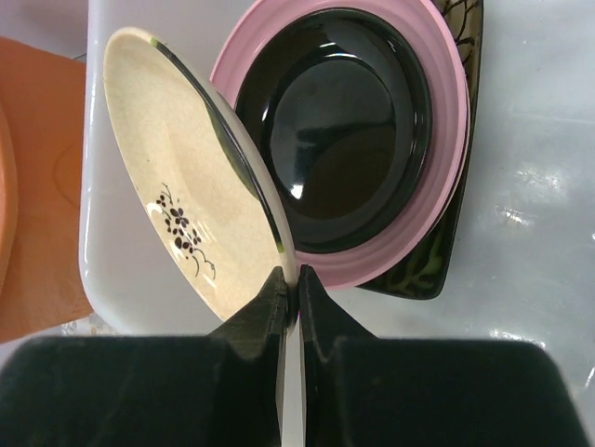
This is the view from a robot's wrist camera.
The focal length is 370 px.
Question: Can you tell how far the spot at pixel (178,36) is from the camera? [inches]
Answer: Roughly 11.8 in.

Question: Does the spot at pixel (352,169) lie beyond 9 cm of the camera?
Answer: yes

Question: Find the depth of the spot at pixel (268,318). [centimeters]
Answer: Somewhere near 9.2 cm.

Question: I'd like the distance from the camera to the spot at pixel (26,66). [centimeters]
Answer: Somewhere near 37.8 cm.

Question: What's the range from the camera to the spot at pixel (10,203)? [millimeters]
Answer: Around 307 mm.

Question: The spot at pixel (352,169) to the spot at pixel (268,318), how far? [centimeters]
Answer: Looks like 14.8 cm.

